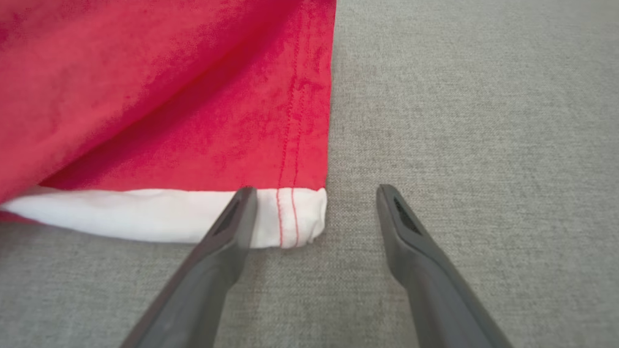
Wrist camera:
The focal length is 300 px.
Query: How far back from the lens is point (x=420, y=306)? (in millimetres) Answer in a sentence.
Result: From the lens, point (x=420, y=306) is about 68 millimetres away.
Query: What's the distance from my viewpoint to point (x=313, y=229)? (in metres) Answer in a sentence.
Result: The depth of point (x=313, y=229) is 0.109 metres.
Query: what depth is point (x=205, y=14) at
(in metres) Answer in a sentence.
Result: Point (x=205, y=14) is at a depth of 0.119 metres.
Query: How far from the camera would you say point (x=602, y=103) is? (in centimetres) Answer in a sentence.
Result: The distance between the lens and point (x=602, y=103) is 14.8 centimetres.
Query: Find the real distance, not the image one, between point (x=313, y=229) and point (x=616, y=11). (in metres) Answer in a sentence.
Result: As the crow flies, point (x=313, y=229) to point (x=616, y=11) is 0.336 metres.
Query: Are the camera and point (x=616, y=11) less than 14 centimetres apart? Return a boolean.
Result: False
